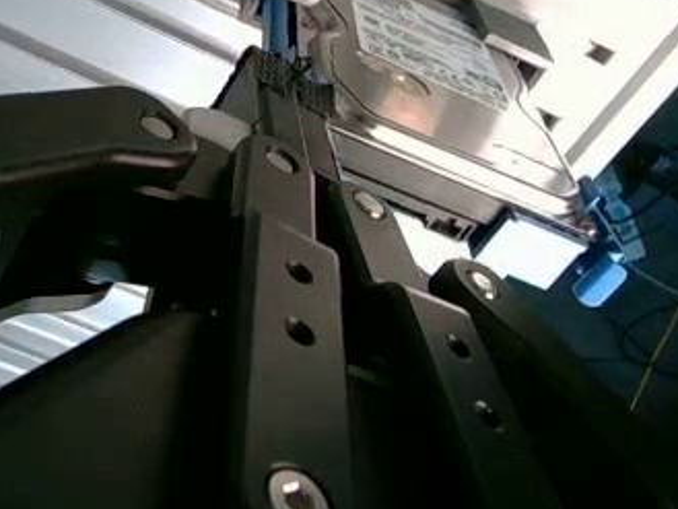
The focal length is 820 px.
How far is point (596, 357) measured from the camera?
5.462 feet

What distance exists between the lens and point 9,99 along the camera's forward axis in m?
0.097

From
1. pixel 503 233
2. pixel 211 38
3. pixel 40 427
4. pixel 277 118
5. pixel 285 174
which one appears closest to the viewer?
pixel 40 427

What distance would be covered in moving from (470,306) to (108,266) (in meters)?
0.051

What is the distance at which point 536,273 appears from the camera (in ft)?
0.841

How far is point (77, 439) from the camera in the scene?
69mm

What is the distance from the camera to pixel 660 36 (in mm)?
383

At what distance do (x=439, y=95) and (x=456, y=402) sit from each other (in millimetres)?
191

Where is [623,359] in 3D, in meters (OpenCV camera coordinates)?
(0.535, 0.195, 1.671)

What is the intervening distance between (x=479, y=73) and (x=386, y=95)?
0.214 ft

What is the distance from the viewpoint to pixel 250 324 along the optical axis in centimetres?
8.3

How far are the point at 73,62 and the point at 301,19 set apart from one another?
15.1cm

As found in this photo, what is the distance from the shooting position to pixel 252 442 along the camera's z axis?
69 mm

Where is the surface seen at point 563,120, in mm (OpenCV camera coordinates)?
(108, -66, 409)

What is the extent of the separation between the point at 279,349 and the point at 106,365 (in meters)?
0.017

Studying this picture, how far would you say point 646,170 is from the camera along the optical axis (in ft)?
4.515

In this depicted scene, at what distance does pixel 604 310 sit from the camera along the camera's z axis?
1.593 m

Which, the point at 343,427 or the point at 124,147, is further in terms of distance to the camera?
the point at 124,147

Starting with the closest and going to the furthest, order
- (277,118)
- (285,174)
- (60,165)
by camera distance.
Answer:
(60,165) < (285,174) < (277,118)

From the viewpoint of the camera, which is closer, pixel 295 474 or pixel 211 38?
pixel 295 474

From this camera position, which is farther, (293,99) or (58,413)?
(293,99)

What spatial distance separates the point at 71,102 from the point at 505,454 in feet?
0.221

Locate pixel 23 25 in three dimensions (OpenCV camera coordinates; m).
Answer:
(-0.146, -0.106, 0.356)
